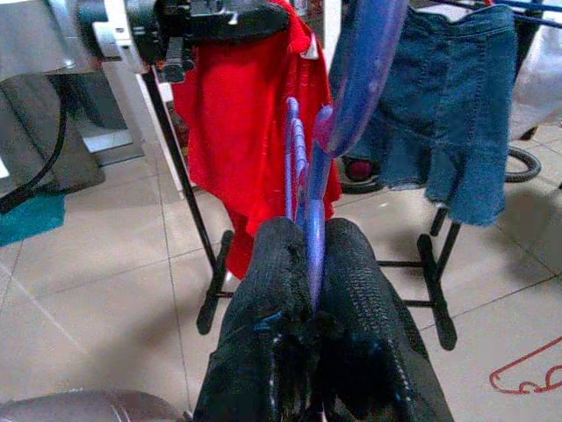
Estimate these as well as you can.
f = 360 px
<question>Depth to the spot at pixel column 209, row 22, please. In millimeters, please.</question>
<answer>That's 227 mm.</answer>
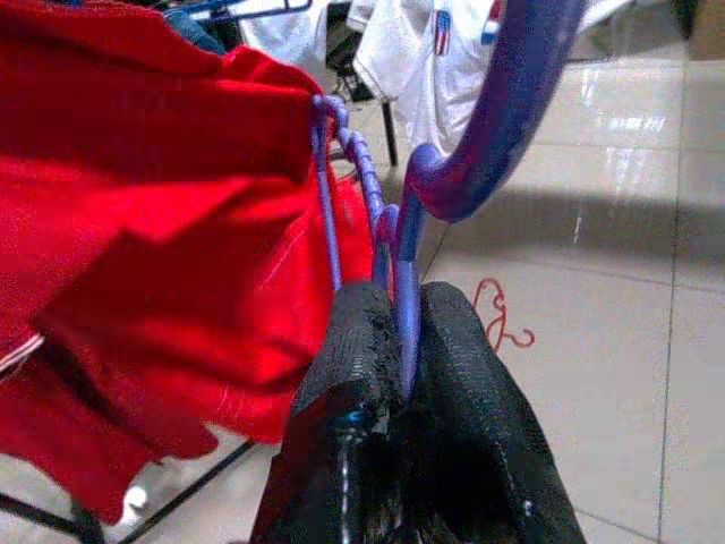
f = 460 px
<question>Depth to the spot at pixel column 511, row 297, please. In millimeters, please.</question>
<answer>That's 1008 mm.</answer>
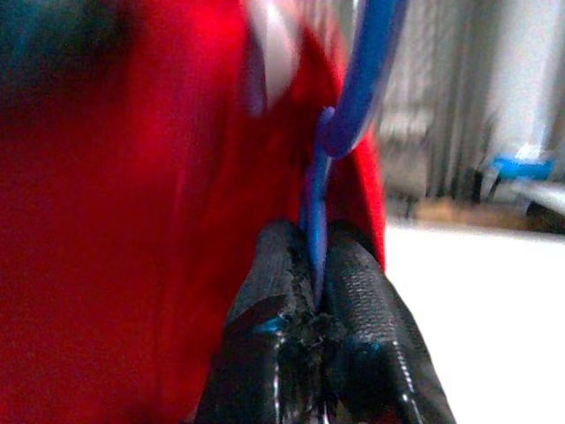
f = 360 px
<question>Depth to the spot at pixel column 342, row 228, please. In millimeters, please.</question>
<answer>That's 83 mm.</answer>
